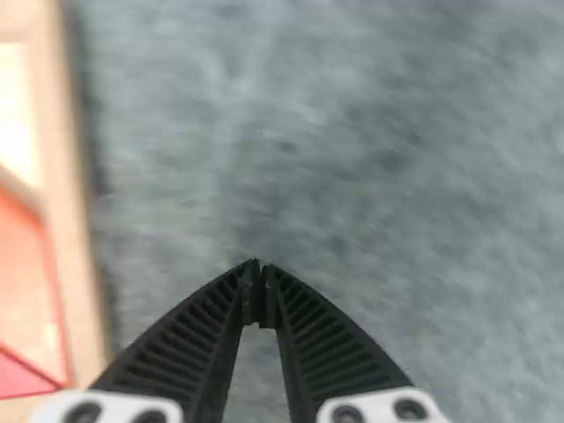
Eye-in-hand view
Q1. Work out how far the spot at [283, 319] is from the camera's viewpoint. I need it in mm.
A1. approx. 102 mm

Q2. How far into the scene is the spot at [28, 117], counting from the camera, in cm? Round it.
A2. approx. 12 cm

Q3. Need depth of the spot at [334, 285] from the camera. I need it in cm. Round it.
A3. approx. 13 cm

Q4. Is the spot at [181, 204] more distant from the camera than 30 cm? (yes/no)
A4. no

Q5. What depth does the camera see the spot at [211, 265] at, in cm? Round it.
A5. approx. 13 cm

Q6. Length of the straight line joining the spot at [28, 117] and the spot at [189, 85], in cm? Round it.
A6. approx. 5 cm

